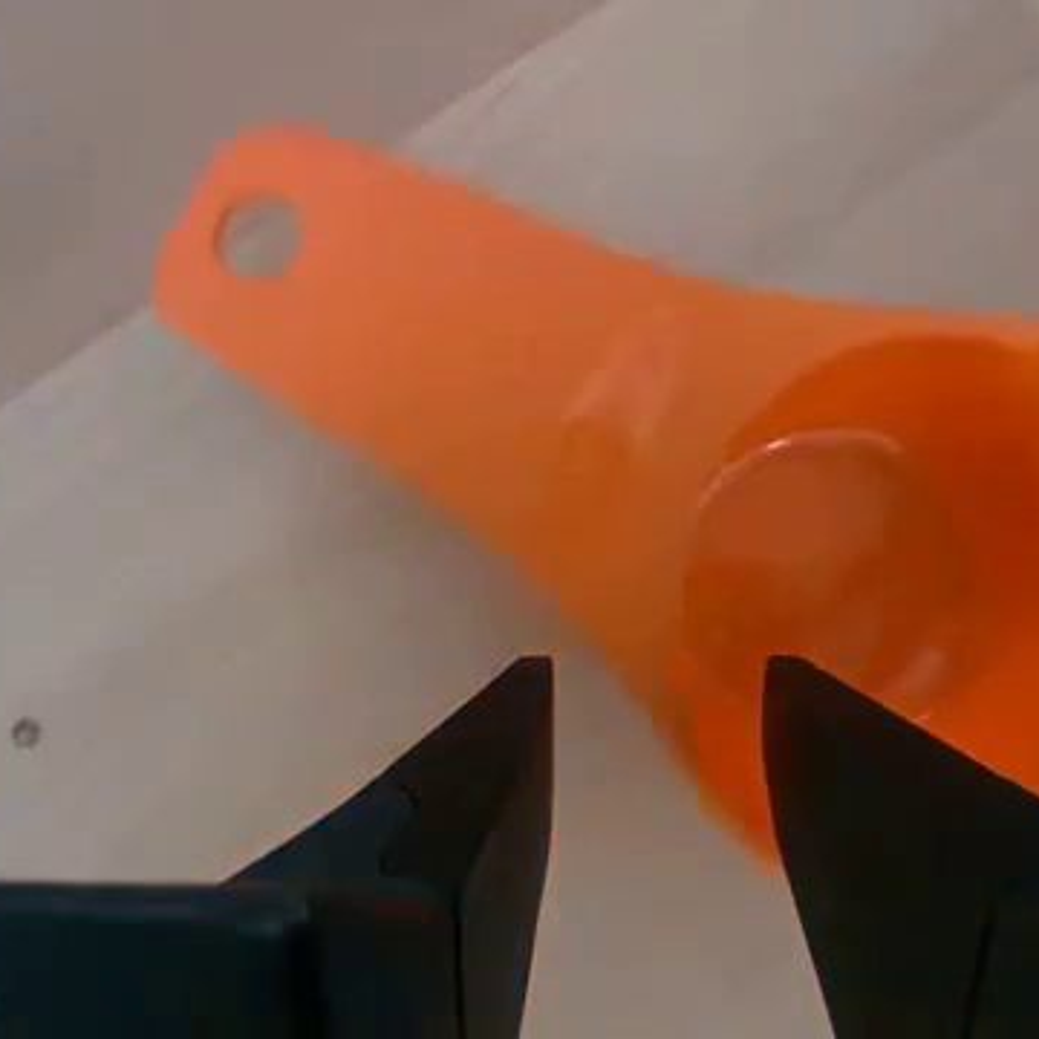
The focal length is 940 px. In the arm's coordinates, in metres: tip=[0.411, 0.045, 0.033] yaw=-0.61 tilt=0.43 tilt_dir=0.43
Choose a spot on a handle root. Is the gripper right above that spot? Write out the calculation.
Handle root: at (630, 578)
Spot straight below the gripper: (655, 694)
Error right in the picture: about -0.005 m
Error up in the picture: about 0.014 m
Picture right, in the arm's axes = (cos(yaw), sin(yaw)) = (cos(-0.61), sin(-0.61)) = (0.820, -0.573)
Picture up, in the arm's axes = (-sin(yaw), cos(yaw)) = (0.573, 0.820)
Move = error right * picture right + error up * picture up = -0.005 * (0.820, -0.573) + 0.014 * (0.573, 0.820) = (0.004, 0.014) m
Goal = tip + move = (0.411, 0.045) + (0.004, 0.014) = (0.415, 0.059) m
Distance to move = sqrt(0.004^2 + 0.014^2) = 0.015 m
Lined up (within 0.02 m)? 0.015 < 0.02, so yes
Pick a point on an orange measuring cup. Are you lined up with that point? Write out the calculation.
Orange measuring cup: at (878, 549)
Spot straight below the gripper: (655, 694)
Error right in the picture: about 0.039 m
Error up in the picture: about 0.018 m
Picture right, in the arm's axes = (cos(yaw), sin(yaw)) = (cos(-0.61), sin(-0.61)) = (0.820, -0.573)
Picture up, in the arm's axes = (-sin(yaw), cos(yaw)) = (0.573, 0.820)
Move = error right * picture right + error up * picture up = 0.039 * (0.820, -0.573) + 0.018 * (0.573, 0.820) = (0.042, -0.008) m
Goal = tip + move = (0.411, 0.045) + (0.042, -0.008) = (0.453, 0.037) m
Distance to move = sqrt(0.042^2 + (-0.008)^2) = 0.043 m
Lined up (within 0.02 m)? 0.043 >= 0.02, so no
